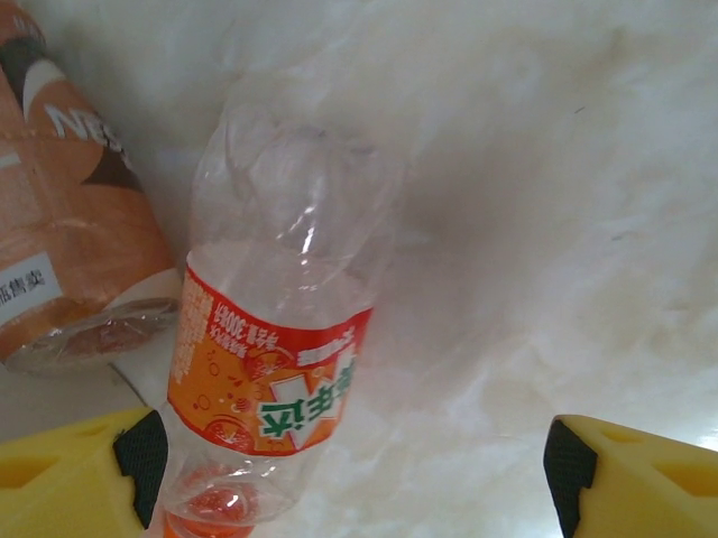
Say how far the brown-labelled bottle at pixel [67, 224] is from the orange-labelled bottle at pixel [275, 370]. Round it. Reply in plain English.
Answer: Around 3 inches, point to point.
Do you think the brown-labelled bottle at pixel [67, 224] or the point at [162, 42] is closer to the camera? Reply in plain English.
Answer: The brown-labelled bottle at pixel [67, 224] is closer to the camera.
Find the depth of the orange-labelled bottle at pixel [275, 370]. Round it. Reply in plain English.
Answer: Looks like 4 inches.
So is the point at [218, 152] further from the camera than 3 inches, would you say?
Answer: yep
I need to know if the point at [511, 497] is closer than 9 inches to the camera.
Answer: yep
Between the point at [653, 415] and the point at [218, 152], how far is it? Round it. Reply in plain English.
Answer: Roughly 6 inches in a straight line.
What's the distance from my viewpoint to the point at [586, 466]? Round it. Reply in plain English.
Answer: 3 inches from the camera.
